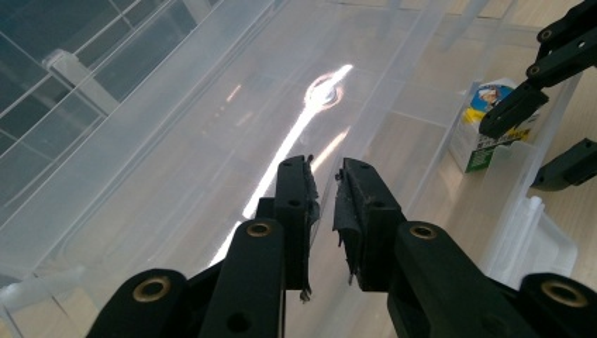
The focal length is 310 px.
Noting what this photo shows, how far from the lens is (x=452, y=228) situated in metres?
0.262

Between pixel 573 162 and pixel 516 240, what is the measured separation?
0.179 ft

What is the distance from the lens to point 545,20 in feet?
1.166

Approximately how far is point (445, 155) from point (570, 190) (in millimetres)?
99

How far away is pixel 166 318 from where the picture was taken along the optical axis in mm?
50

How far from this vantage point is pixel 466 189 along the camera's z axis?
0.907 ft

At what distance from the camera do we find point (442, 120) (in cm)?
30.7

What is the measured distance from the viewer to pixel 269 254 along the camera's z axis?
2.48 inches

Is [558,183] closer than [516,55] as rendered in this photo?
Yes

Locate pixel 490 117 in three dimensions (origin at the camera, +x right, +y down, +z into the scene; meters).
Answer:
(0.134, -0.036, 0.213)

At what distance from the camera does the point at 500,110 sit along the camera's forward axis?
0.678ft

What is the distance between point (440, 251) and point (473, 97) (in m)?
0.228

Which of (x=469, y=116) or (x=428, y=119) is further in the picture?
(x=428, y=119)

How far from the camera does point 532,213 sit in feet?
0.527

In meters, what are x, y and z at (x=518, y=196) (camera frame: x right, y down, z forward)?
(0.121, 0.015, 0.167)

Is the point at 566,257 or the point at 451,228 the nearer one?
the point at 566,257

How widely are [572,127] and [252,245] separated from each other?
0.341 meters

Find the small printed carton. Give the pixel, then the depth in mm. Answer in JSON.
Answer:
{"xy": [473, 135], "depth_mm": 239}
